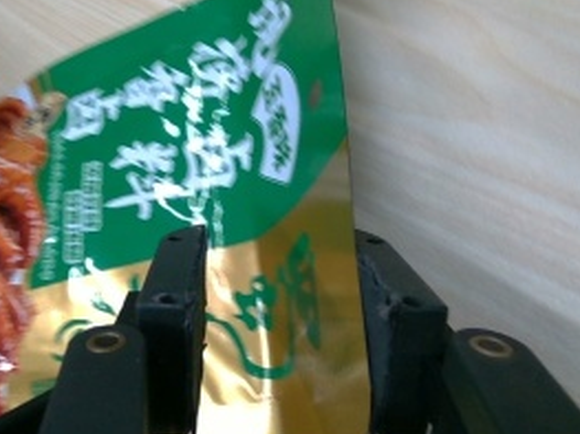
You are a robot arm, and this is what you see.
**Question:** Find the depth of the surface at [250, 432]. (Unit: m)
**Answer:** roughly 0.123 meters

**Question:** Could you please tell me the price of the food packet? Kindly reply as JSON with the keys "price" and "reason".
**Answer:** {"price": null, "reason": "The photo doesn't show what the packet costs, so I can't tell."}

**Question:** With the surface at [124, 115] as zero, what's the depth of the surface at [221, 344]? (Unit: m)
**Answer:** roughly -0.039 meters

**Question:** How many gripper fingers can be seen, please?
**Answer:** There are two gripper fingers in view.

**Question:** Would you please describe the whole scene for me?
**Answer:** A shiny packet with Chinese-style writing and a picture of reddish-brown food along its left side lies between two dark gripper fingers. It is mostly green and gold, and the surface around it is pale with a wood-like grain. The picture is slightly blurry.

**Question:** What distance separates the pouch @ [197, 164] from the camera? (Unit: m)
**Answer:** roughly 0.155 meters

